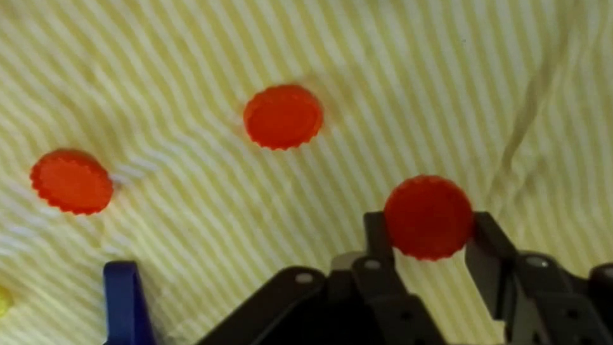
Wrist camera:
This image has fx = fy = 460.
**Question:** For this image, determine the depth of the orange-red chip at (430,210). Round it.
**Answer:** 15 centimetres

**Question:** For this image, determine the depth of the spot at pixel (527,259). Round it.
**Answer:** 12 centimetres

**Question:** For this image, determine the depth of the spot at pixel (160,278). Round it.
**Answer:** 25 centimetres

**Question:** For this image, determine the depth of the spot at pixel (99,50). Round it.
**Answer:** 18 centimetres

